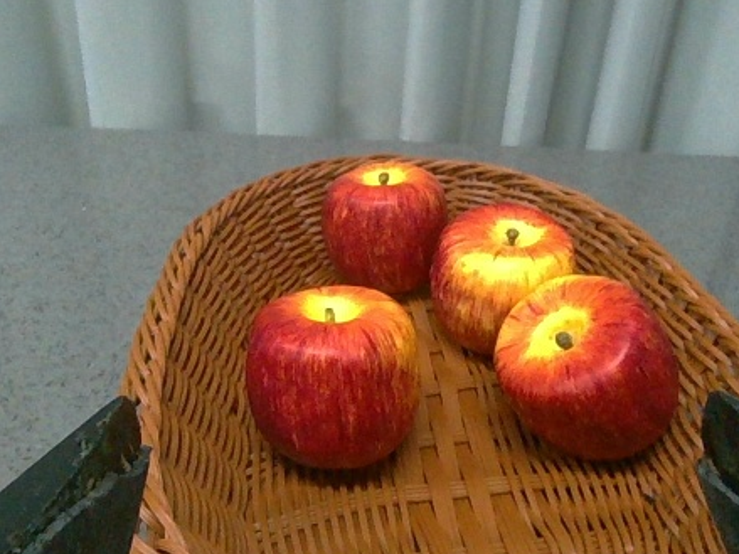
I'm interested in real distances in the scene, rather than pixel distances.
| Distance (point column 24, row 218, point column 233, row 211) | 21.4 centimeters |
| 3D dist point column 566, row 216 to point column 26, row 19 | 55.8 centimeters |
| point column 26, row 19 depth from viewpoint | 63.5 centimeters |
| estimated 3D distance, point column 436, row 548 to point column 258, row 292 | 17.0 centimeters |
